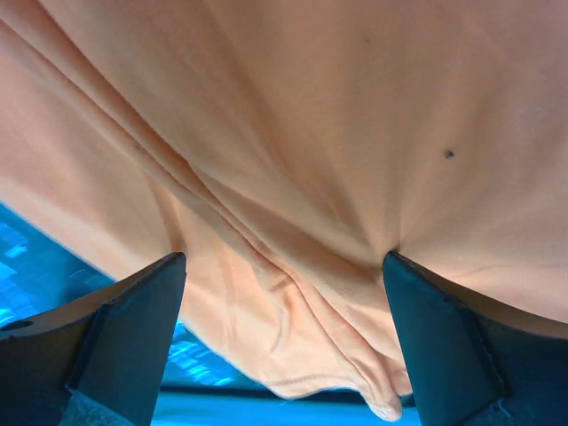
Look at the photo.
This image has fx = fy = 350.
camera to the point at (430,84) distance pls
100 mm.
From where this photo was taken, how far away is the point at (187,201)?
140 mm.
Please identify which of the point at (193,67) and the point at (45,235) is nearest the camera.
The point at (193,67).
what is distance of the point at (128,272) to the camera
183 mm.
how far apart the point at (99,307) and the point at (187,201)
60 mm.
